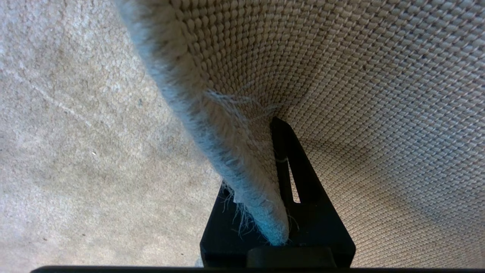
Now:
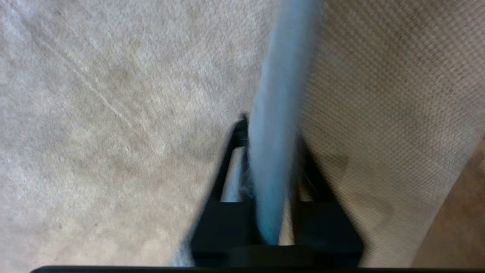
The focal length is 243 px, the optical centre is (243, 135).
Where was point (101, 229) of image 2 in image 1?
[91, 238]
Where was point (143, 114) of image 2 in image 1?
[101, 107]
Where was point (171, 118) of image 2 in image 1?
[142, 109]
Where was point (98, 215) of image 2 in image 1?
[83, 225]
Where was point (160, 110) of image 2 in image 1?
[124, 100]
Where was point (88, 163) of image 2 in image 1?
[50, 173]
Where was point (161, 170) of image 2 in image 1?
[143, 174]
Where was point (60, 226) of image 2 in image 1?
[44, 239]
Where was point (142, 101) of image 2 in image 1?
[96, 89]
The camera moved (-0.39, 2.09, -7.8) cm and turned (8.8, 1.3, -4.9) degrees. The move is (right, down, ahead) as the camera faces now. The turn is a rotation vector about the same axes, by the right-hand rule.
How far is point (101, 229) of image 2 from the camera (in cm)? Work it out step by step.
Same point in image 1: (91, 238)
Lens distortion: small
Corrected for the turn = (91, 238) rotated by (-8.8, -1.3, 4.9) degrees = (60, 272)
Disparity in y = 272 - 229 = 43 px
Pixels from centre = 272 - 135 = 137 px
Depth = (focal length * move down - pixels from centre * move ahead) / disparity = (243 * 2.09 - 137 * (-7.8)) / 43 = (507.87 - (-1068.6)) / 43 = 1576.47 / 43 = 36.7 cm
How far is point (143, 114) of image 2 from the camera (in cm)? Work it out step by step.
Same point in image 1: (101, 107)
Lens distortion: small
Corrected for the turn = (101, 107) rotated by (-8.8, -1.3, 4.9) degrees = (96, 132)
Disparity in x = 96 - 143 = -47 px
Pixels from centre = 96 - 243 = -147 px
Depth = (focal length * move right - pixels from centre * move ahead) / disparity = (243 * (-0.39) - (-147) * (-7.8)) / (-47) = (-94.77 - 1146.6) / (-47) = -1241.37 / (-47) = 26.4 cm
